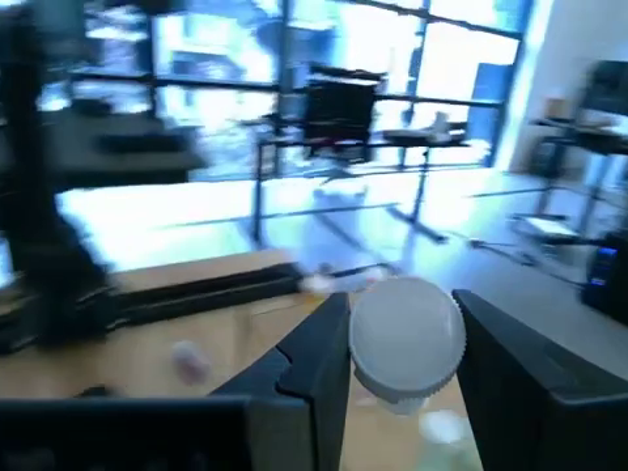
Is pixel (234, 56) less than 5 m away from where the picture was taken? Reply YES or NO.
YES.
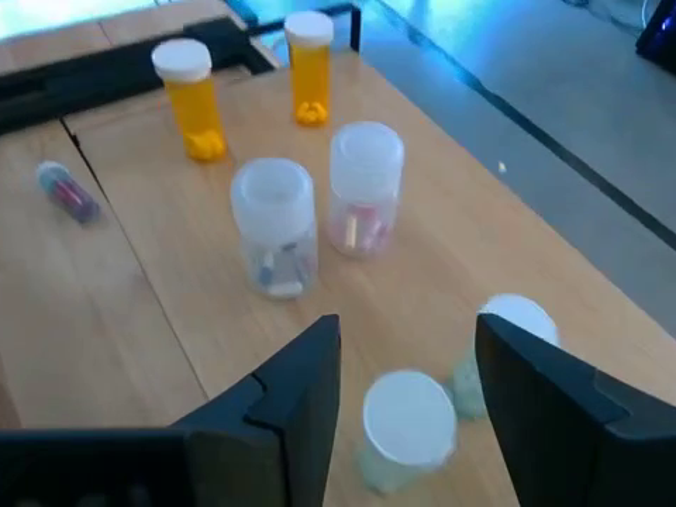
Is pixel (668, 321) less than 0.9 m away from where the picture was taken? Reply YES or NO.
NO.
